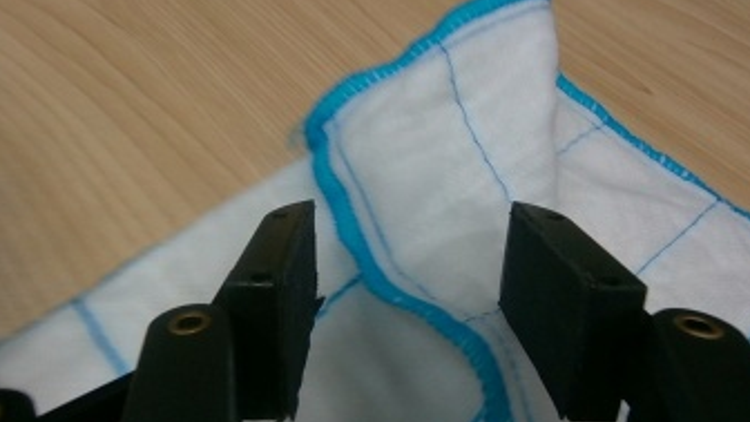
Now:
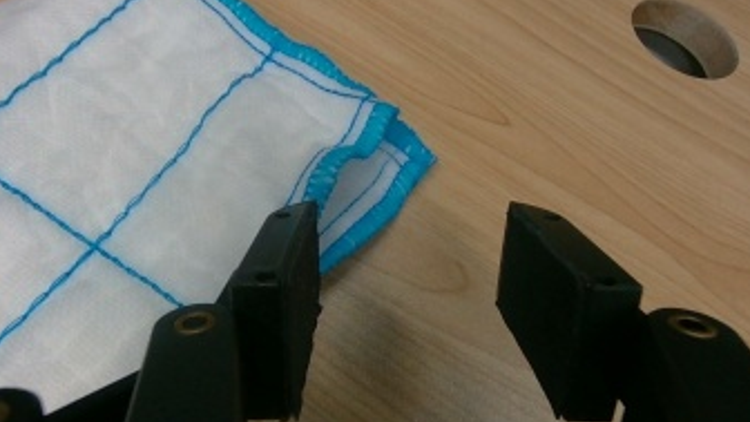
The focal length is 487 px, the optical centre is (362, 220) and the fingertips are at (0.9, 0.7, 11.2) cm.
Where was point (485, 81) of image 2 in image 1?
out of view
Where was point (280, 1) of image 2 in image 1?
[646, 101]
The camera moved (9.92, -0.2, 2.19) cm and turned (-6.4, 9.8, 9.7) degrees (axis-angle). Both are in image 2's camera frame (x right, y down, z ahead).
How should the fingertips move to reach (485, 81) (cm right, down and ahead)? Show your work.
Same point in image 1: out of view, so can't triangulate
Estimated depth ≈ 18.1 cm
Right of the camera = (x - centre x) * depth / focal length = (485 - 362) * 18.1 / 487 = 4.6 cm
Down from the camera = (y - centre y) * depth / focal length = (81 - 220) * 18.1 / 487 = -5.2 cm
Offset = (right, down, depth) - fingertips = (4.6, -5.2, 18.1) - (0.9, 0.7, 11.2) = (3.7, -5.9, 6.9) cm
If I closed now, would that point be between the fingertips? no
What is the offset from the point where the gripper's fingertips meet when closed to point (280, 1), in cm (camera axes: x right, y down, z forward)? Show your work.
Same point in image 1: (646, 101)
Lens distortion: small
Corrected for the turn = (646, 101) rotated by (6.4, -9.8, -9.7) degrees = (525, 15)
Parallax in x = 525 - 280 = 245 px
Pixels from centre = 525 - 362 = 163 px
Depth = (focal length * move right - pixels from centre * move ahead) / parallax = (487 * 9.92 - 163 * 2.19) / 245 = (4831.04 - 356.97) / 245 = 4474.07 / 245 = 18.3 cm
Right of the camera = (x - centre x) * depth / focal length = (280 - 362) * 18.3 / 487 = -3.1 cm
Down from the camera = (y - centre y) * depth / focal length = (1 - 220) * 18.3 / 487 = -8.2 cm
Offset = (right, down, depth) - fingertips = (-3.1, -8.2, 18.3) - (0.9, 0.7, 11.2) = (-4.0, -8.9, 7.1) cm
If I closed now, would that point be between the fingertips? no
